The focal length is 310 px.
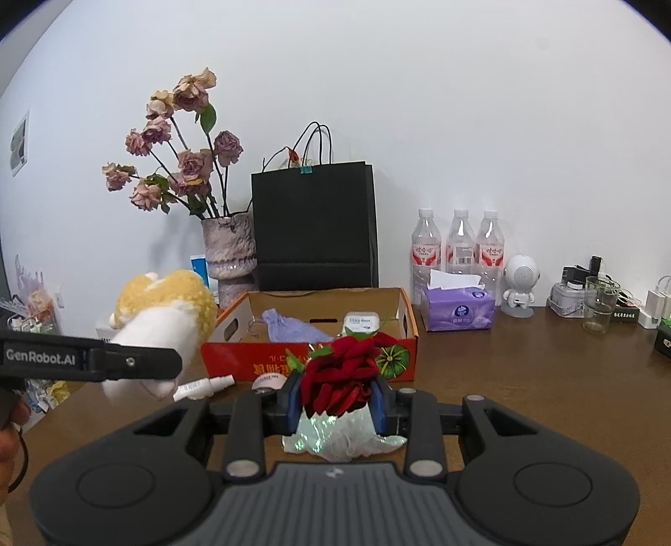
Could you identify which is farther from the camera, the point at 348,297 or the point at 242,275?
the point at 242,275

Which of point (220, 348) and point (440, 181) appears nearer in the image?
point (220, 348)

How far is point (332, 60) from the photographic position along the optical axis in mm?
578

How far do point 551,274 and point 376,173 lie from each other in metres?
0.495

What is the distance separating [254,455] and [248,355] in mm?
406

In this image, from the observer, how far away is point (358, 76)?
0.583 metres

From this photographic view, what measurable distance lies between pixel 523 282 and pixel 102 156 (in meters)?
1.399

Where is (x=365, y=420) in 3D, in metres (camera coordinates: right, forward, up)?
(0.030, 0.301, -0.119)

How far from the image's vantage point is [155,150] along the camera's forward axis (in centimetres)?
76.4

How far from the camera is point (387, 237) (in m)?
0.713

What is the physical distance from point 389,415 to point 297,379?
4.1 centimetres

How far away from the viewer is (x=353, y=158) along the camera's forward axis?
66.3 cm

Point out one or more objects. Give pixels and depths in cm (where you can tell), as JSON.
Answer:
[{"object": "red rose", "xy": [337, 377], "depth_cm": 12.3}, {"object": "table", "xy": [545, 377], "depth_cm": 39.8}, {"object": "wrap", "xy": [339, 437], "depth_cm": 29.1}, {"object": "box", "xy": [398, 311]}]

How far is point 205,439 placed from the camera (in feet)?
0.259

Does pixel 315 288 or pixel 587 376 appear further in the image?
pixel 315 288

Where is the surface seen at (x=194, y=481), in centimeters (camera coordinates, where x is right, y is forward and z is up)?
(-2.7, 4.9, -3.4)

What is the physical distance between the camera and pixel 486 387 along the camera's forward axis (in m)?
0.404

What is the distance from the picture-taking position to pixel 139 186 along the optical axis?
1.787ft
